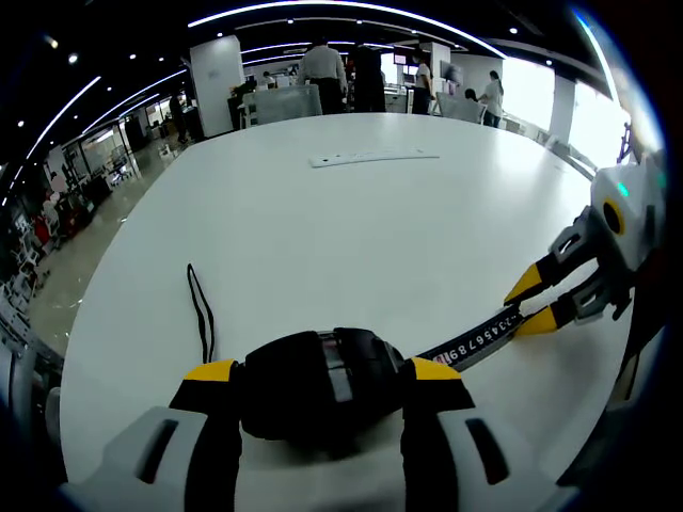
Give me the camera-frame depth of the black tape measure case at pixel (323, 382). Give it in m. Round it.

Around 0.08 meters

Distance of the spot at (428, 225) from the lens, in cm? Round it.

Around 26 centimeters

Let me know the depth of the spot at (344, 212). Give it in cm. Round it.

Around 29 centimeters

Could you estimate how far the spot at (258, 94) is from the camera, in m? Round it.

Around 1.19 meters

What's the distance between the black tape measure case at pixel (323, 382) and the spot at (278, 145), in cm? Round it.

Around 59 centimeters

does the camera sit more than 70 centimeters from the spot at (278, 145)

No

